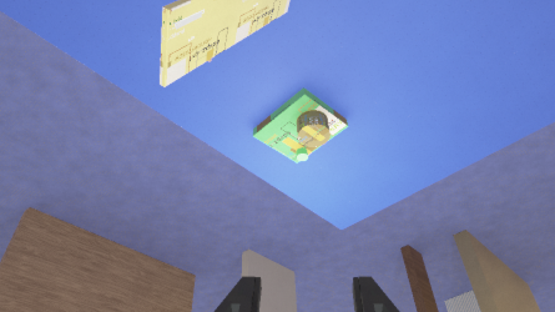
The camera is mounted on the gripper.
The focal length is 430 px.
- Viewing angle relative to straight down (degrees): 48°
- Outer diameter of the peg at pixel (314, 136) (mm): 52 millimeters
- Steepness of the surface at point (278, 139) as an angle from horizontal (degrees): 0°
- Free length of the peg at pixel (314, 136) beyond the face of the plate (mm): 33 millimeters
